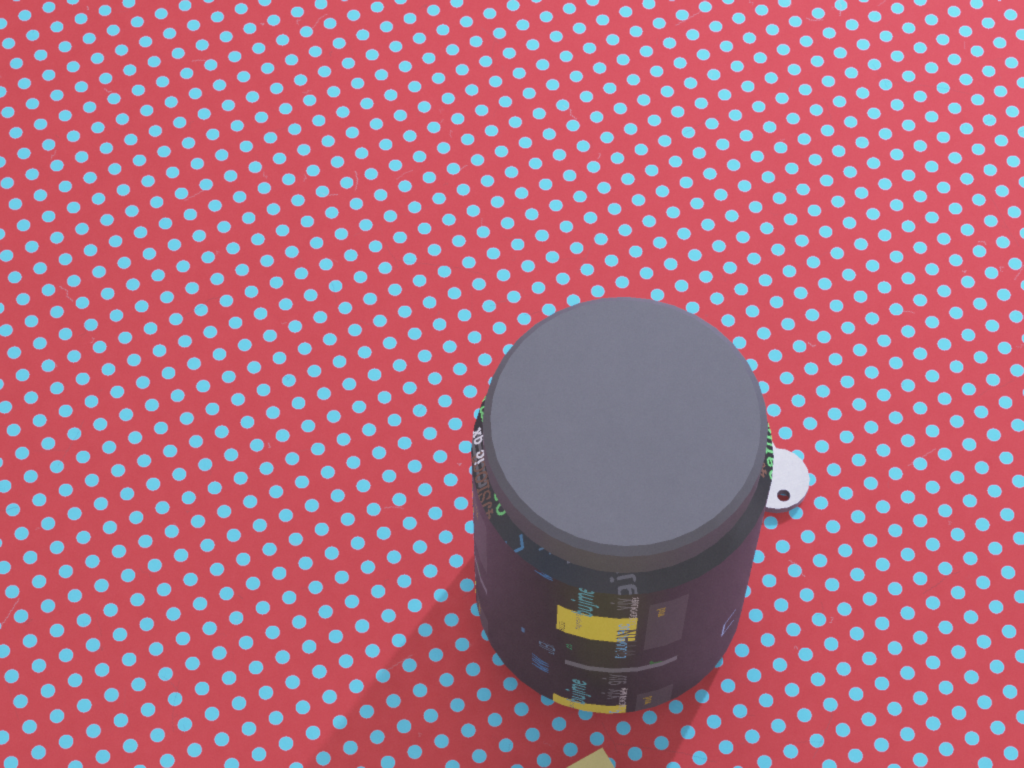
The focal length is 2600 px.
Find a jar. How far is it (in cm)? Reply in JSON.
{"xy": [617, 502], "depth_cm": 63.7}
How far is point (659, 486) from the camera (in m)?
0.639
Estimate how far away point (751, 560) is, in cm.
69.1
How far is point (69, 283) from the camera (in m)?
0.798
